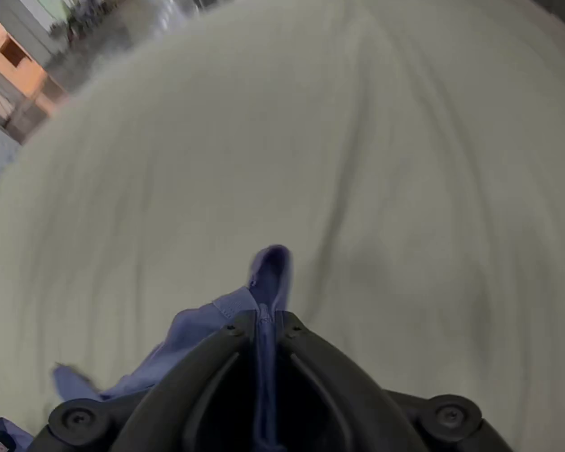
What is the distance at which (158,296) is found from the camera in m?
0.213

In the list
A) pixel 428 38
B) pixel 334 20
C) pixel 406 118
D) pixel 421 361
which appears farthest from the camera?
pixel 334 20

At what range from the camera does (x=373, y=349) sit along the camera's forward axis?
0.159 metres

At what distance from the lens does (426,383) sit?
0.140 meters

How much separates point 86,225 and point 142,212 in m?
0.110

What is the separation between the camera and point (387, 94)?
0.745 feet

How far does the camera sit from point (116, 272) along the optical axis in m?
0.236

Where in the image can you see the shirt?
(269, 292)

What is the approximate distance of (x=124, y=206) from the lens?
267 millimetres

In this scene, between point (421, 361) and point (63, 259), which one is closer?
point (421, 361)

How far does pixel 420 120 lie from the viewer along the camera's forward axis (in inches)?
8.17

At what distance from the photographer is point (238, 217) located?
8.70 inches

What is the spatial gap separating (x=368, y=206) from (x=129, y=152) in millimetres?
313

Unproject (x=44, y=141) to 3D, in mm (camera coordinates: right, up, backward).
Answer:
(-662, 226, -476)

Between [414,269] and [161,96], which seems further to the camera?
[161,96]

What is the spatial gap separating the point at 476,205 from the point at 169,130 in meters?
0.346

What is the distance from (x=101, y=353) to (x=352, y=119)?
353 mm

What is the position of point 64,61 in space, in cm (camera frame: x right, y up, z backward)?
(-461.9, 344.5, -328.3)
